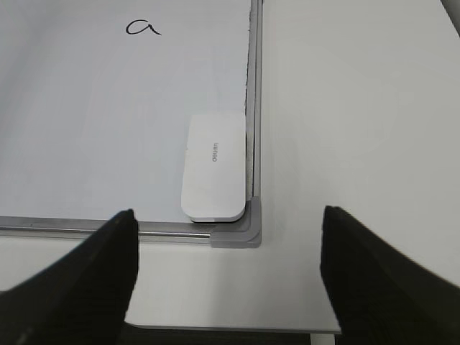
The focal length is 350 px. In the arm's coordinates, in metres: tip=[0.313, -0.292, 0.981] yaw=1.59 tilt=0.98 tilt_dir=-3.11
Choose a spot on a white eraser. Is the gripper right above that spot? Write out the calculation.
White eraser: pixel (214, 170)
Where the gripper would land: (232, 322)
Error right in the image ~ -0.014 m
Error up in the image ~ 0.135 m
Image right, in the arm's axes = (cos(yaw), sin(yaw)) = (cos(1.59), sin(1.59)) = (-0.019, 1.000)
Image up, in the arm's axes = (-sin(yaw), cos(yaw)) = (-1.000, -0.019)
Move = error right * image right + error up * image up = -0.014 * (-0.019, 1.000) + 0.135 * (-1.000, -0.019) = (-0.135, -0.017) m
Target = tip + move = (0.313, -0.292) + (-0.135, -0.017) = (0.178, -0.309) m
Distance to move = sqrt((-0.135)**2 + (-0.017)**2) = 0.136 m
Lined up (within 0.02 m)? 0.136 >= 0.02, so no
